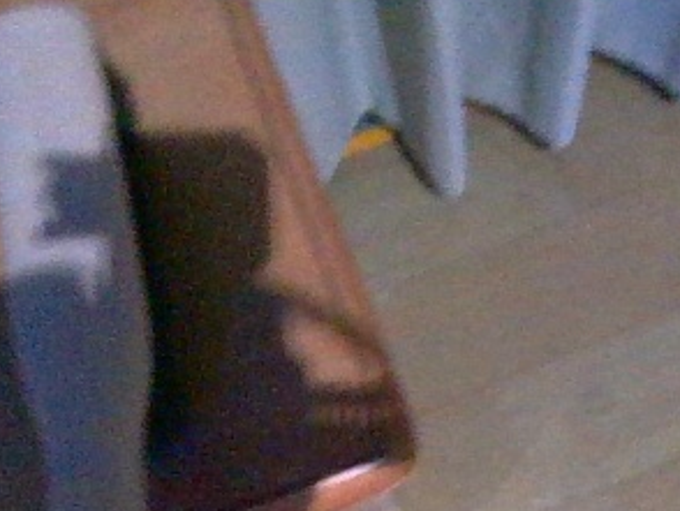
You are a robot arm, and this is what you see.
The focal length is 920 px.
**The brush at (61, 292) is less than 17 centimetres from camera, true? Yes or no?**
no

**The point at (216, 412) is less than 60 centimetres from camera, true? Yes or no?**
yes

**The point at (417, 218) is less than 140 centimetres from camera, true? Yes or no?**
yes

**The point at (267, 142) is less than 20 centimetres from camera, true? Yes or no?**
no

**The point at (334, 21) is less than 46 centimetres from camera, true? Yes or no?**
no

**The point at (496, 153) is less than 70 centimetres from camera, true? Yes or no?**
no

